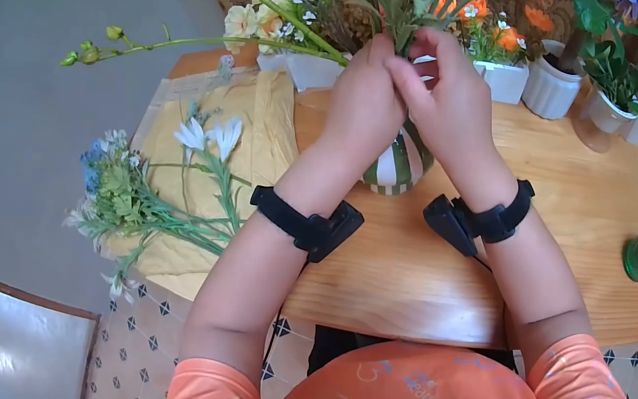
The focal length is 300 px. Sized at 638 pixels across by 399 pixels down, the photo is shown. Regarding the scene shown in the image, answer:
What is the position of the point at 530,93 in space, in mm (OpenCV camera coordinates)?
(362, -183, 406)

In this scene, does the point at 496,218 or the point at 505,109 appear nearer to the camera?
the point at 496,218

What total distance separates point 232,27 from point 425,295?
1.671 ft

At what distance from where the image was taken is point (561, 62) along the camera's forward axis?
0.344m

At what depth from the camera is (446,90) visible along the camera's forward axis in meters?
0.200

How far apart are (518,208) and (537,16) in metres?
0.330

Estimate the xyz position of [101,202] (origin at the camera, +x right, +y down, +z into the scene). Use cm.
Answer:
(-47.0, 0.9, 53.2)

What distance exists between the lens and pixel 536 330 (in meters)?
0.232

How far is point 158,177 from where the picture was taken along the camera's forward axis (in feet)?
1.871

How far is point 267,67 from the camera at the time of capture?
53.4cm

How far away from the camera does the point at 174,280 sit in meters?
0.431

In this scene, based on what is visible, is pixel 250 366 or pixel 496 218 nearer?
pixel 496 218

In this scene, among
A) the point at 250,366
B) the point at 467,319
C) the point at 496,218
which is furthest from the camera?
the point at 467,319

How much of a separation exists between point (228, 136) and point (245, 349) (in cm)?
36.4

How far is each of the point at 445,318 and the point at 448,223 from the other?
0.563 ft

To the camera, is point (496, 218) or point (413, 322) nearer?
point (496, 218)

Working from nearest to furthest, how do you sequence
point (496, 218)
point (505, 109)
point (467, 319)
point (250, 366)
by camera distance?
point (496, 218), point (250, 366), point (467, 319), point (505, 109)

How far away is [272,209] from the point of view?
264mm

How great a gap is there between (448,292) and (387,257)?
10.0 centimetres

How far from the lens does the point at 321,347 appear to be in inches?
23.63

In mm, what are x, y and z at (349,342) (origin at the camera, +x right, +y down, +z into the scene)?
(56, 291, 568)

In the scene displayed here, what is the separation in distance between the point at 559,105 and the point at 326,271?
1.595 feet

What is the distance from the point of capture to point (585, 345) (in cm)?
16.9
